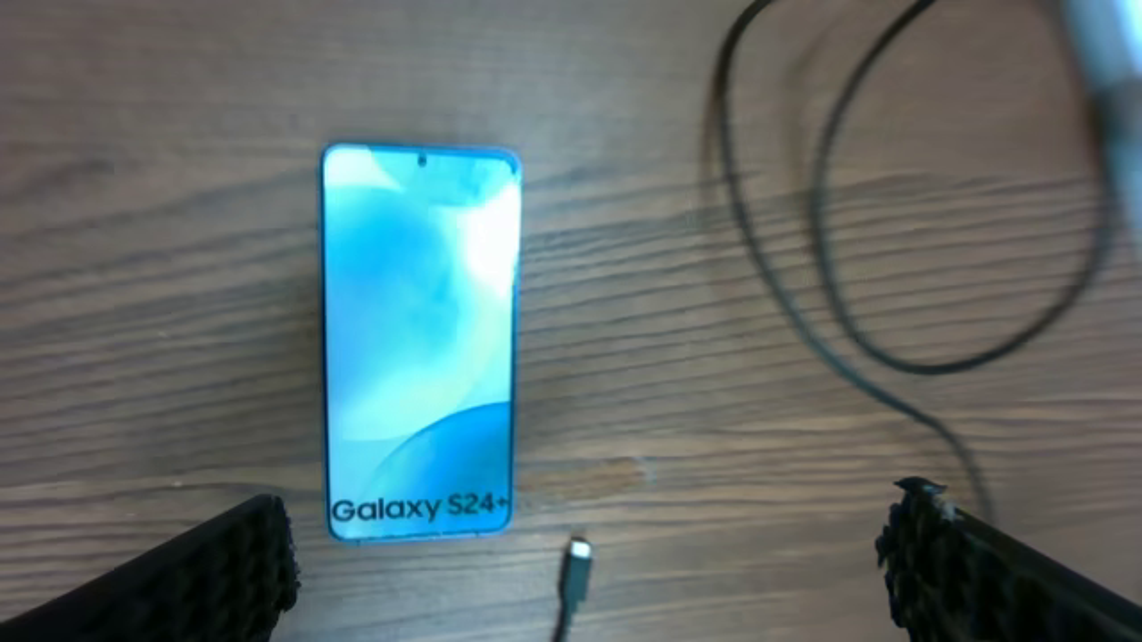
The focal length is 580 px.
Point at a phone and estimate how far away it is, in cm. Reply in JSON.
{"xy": [423, 339], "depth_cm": 22.9}
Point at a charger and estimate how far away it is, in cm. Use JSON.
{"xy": [827, 266], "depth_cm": 27.7}
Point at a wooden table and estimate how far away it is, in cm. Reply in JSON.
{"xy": [161, 107], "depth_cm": 20.7}
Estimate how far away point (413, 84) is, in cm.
22.5
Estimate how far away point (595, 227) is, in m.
0.249
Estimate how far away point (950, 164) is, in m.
0.286
